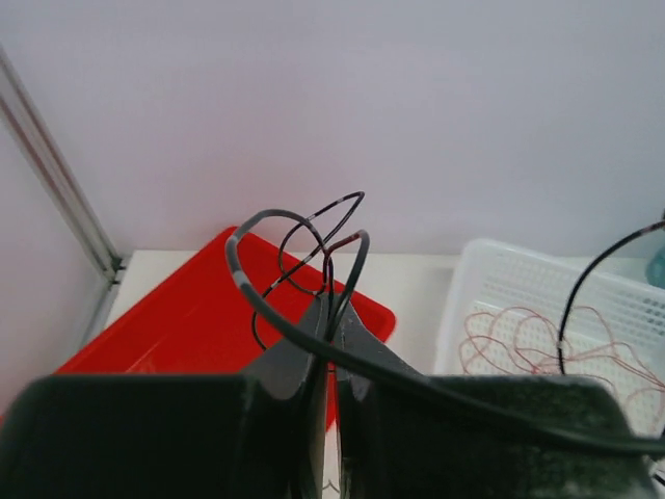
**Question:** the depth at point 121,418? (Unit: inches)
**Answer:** 1.2 inches

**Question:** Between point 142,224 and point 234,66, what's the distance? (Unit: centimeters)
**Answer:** 31.7 centimeters

